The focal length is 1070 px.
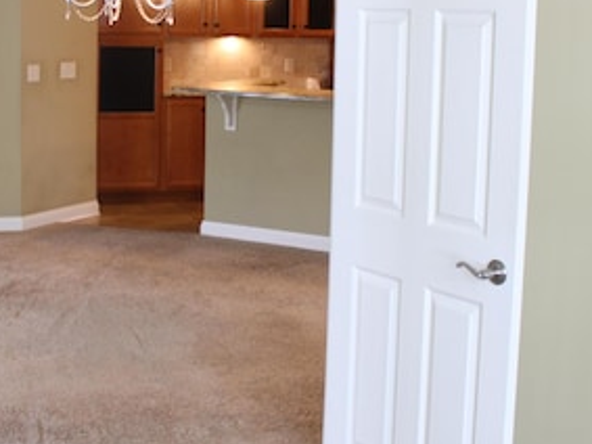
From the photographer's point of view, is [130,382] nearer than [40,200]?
Yes

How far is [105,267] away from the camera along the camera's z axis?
657 centimetres

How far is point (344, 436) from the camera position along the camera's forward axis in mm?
3513

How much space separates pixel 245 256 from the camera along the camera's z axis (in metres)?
6.97

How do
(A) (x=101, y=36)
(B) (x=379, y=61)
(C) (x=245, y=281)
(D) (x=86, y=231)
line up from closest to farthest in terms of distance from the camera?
(B) (x=379, y=61) → (C) (x=245, y=281) → (D) (x=86, y=231) → (A) (x=101, y=36)

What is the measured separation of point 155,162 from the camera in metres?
9.39

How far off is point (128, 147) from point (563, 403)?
246 inches

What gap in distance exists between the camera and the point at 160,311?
570cm

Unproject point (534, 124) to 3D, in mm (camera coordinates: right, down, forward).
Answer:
(773, -318, 3524)

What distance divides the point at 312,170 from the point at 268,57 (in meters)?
2.97

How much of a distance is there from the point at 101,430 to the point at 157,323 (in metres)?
1.42

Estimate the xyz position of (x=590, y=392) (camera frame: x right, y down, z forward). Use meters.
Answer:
(0.96, 0.55, 3.60)

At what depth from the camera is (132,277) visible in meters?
6.35

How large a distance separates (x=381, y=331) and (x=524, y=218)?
0.67m

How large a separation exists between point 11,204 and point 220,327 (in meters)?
2.69

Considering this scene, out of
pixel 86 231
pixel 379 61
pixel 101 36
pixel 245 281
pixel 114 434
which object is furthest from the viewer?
pixel 101 36

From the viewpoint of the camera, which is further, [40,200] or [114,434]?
[40,200]

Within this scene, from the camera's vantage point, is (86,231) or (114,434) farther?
(86,231)

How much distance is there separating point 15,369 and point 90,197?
3594 mm

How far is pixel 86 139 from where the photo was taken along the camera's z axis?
316 inches

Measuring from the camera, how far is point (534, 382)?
3.67m

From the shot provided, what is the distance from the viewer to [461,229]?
300 centimetres

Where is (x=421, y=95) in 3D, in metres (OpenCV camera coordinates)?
(0.36, -0.36, 3.07)
